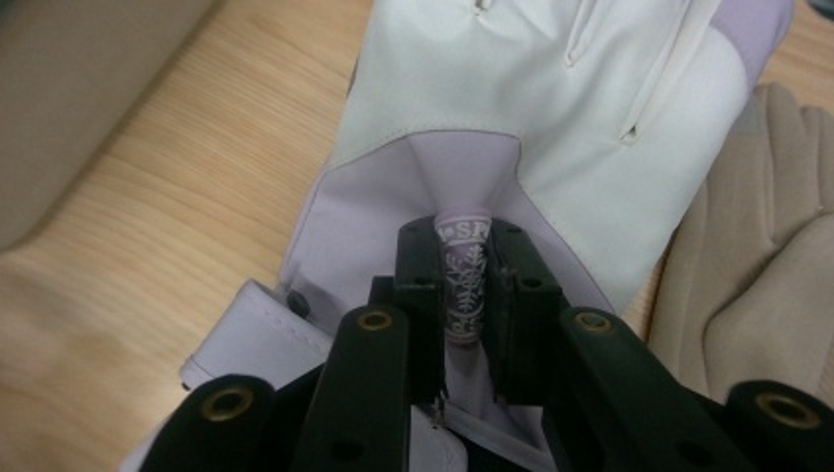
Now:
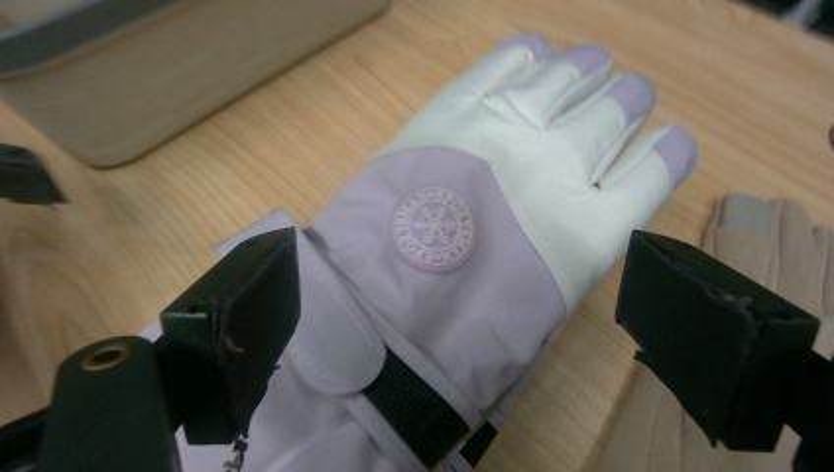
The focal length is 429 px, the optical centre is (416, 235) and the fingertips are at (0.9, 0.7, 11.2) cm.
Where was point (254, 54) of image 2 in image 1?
[126, 55]
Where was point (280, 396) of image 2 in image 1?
out of view
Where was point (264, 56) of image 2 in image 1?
[139, 53]
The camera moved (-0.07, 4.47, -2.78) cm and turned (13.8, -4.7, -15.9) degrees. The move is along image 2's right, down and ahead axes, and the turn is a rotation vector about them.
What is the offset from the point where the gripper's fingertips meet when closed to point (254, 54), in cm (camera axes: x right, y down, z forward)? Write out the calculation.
In image 1: (126, 55)
Lens distortion: small
Corrected for the turn = (126, 55) rotated by (-13.8, 4.7, 15.9) degrees = (234, 114)
Disparity in y = 114 - 54 = 60 px
Pixels from centre = 114 - 235 = -121 px
Depth = (focal length × move down - pixels from centre × move ahead) / disparity = (429 × 4.47 - (-121) × (-2.78)) / 60 = (1917.63 - 336.38) / 60 = 1581.25 / 60 = 26.4 cm
Right of the camera = (x - centre x) × depth / focal length = (254 - 416) × 26.4 / 429 = -10.0 cm
Down from the camera = (y - centre y) × depth / focal length = (54 - 235) × 26.4 / 429 = -11.1 cm
From the fingertips = (right, down, depth) - fingertips = (-10.0, -11.1, 26.4) - (0.9, 0.7, 11.2) = (-10.9, -11.8, 15.2) cm
Would the fingertips close on that exact spot? no
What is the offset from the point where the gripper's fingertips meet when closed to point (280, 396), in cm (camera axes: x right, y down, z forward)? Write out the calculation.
In image 1: out of view, so can't triangulate
Depth ≈ 12.9 cm
Right of the camera = (x - centre x) × depth / focal length = (280 - 416) × 12.9 / 429 = -4.1 cm
Down from the camera = (y - centre y) × depth / focal length = (396 - 235) × 12.9 / 429 = 4.8 cm
From the fingertips = (right, down, depth) - fingertips = (-4.1, 4.8, 12.9) - (0.9, 0.7, 11.2) = (-5.0, 4.1, 1.7) cm
Would the fingertips close on that exact spot? no
